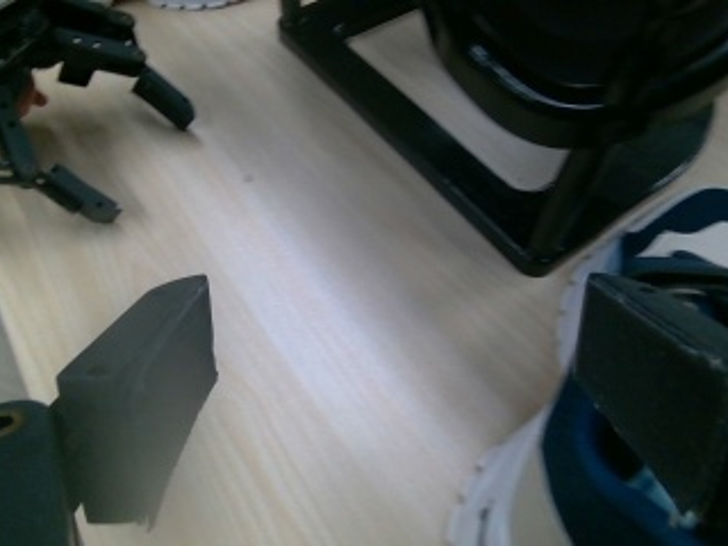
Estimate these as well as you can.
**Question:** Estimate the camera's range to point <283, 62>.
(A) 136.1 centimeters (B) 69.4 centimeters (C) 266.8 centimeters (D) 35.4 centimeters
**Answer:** (D) 35.4 centimeters

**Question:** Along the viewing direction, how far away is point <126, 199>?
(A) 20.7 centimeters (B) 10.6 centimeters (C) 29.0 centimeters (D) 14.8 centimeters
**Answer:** (C) 29.0 centimeters

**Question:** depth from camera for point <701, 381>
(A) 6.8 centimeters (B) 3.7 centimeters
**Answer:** (A) 6.8 centimeters

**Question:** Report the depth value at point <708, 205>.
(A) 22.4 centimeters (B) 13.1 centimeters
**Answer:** (A) 22.4 centimeters

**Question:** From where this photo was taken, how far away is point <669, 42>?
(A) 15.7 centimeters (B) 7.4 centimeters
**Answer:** (A) 15.7 centimeters

